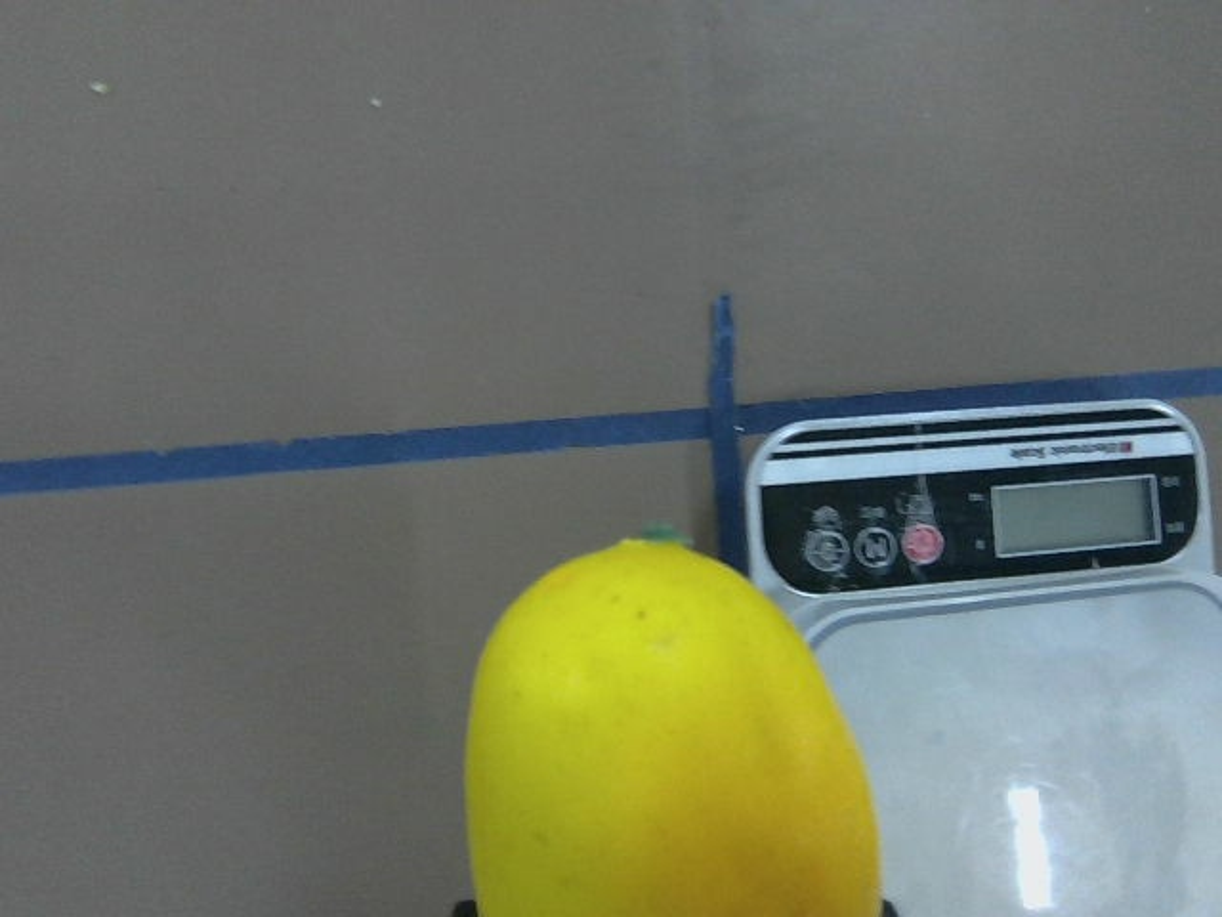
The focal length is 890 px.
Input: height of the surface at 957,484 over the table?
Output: It's 2.6 cm up.
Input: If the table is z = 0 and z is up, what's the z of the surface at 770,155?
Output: Its height is 0.0 cm.
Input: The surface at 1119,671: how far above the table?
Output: It's 3.6 cm up.
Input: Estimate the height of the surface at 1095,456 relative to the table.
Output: Its height is 2.4 cm.
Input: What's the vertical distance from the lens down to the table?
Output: The camera is at 27.1 cm.
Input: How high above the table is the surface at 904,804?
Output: Its height is 3.8 cm.
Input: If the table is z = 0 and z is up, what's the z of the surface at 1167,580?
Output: Its height is 3.5 cm.
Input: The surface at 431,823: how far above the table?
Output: Its height is 0.0 cm.
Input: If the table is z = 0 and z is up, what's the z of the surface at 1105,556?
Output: Its height is 2.6 cm.
